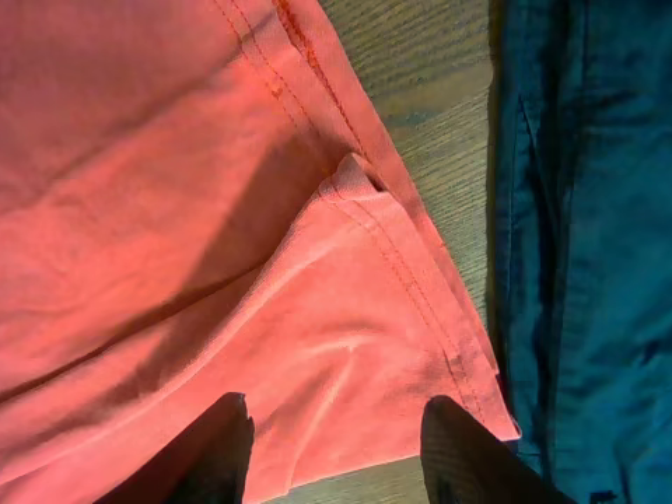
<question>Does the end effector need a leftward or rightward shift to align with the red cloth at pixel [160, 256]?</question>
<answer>left</answer>
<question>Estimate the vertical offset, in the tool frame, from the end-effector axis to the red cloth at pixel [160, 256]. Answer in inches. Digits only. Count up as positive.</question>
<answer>-1.0</answer>
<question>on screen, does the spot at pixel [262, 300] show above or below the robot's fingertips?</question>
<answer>above</answer>
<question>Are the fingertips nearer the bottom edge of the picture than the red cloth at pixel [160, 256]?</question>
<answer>yes</answer>
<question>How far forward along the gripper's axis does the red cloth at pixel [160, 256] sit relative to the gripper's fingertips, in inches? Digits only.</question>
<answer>5.1</answer>
